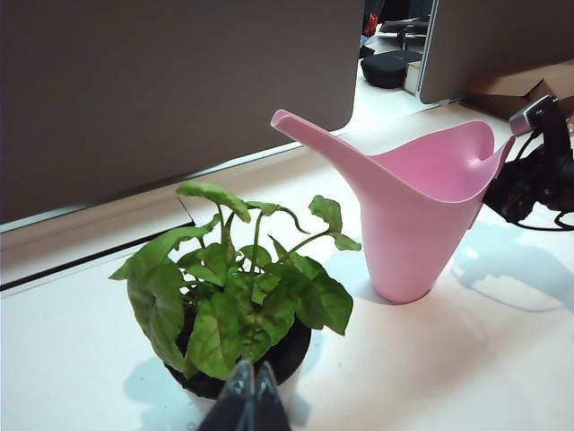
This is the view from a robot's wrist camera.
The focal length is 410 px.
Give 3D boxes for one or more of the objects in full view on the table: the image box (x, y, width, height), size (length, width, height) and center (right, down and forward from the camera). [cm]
- green potted plant: [110, 181, 251, 218]; [41.5, 17.3, 27.7]; [-8.5, 2.4, 45.4] cm

